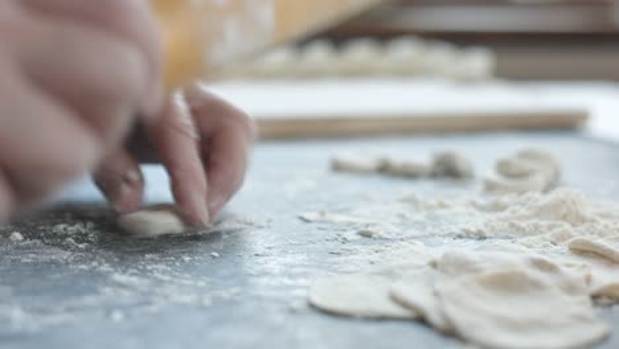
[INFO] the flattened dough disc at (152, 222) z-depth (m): 0.795
